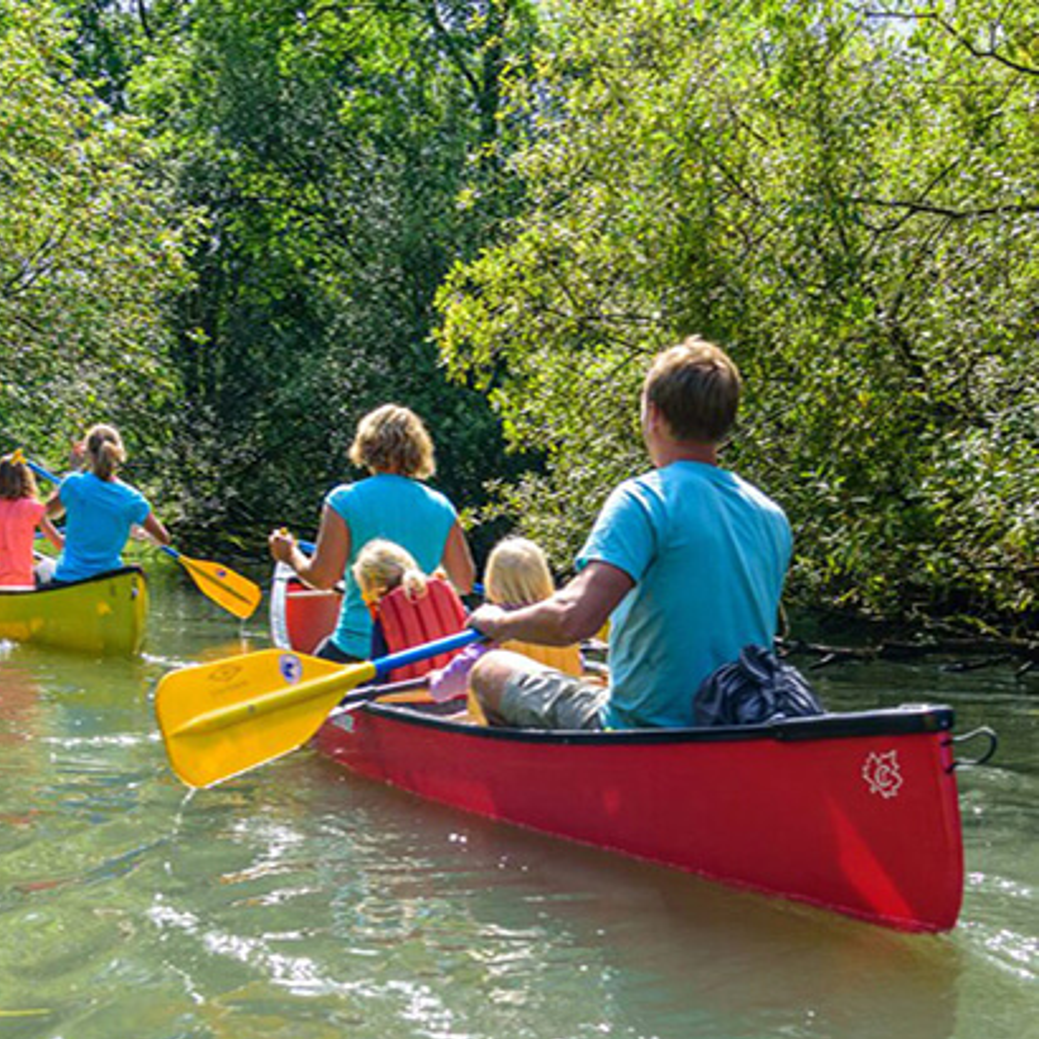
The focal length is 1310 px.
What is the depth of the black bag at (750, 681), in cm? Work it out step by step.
Endpoints: (693, 717), (818, 698)
True size ≈ 36.8 cm
Size in pixels = sqrt((818 - 693)^2 + (717 - 698)^2) = 126 px
Depth = focal length * true size / size in pixels = 1310 * 36.8 / 126 = 382.6 cm
